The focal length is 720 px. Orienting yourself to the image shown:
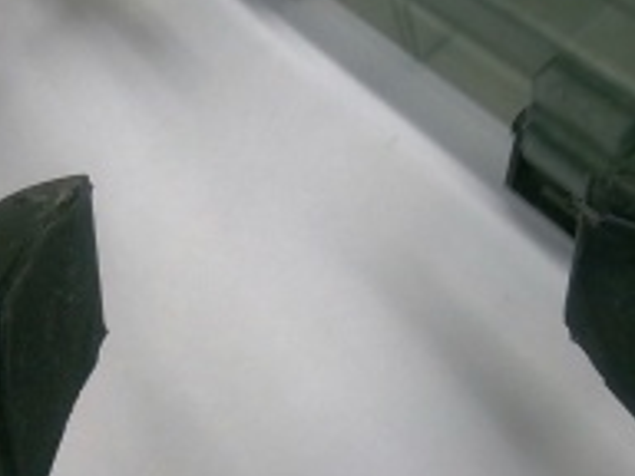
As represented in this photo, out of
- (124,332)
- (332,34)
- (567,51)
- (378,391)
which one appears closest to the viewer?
(567,51)

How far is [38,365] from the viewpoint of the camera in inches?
2.83

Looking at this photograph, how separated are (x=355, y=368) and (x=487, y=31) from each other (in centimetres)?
7.6

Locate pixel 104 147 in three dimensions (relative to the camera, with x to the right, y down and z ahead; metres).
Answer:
(-0.063, -0.027, 0.209)

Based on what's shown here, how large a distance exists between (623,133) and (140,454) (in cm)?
12.1

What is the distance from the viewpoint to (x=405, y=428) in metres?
0.151

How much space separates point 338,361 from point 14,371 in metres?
0.101

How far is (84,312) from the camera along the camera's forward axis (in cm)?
8.5

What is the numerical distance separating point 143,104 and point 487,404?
0.130 m

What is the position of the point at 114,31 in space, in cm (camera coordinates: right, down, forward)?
(-6.6, -6.7, 22.9)

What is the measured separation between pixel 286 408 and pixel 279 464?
12 millimetres

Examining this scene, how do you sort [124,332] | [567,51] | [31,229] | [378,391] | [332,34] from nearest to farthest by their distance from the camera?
1. [31,229]
2. [567,51]
3. [378,391]
4. [124,332]
5. [332,34]

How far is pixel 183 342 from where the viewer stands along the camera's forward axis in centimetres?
17.4

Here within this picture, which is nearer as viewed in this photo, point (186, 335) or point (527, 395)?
point (527, 395)

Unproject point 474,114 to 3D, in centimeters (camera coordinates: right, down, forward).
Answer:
(3.9, -3.1, 18.0)

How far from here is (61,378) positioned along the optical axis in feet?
0.255

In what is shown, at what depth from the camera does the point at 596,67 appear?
0.126 metres

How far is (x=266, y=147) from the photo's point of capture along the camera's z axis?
0.631ft

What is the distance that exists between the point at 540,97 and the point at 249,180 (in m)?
0.081

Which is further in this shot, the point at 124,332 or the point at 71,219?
the point at 124,332

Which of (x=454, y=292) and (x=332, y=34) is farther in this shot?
(x=332, y=34)

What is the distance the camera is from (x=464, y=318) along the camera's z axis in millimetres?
158

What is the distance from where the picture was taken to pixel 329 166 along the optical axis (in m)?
0.184
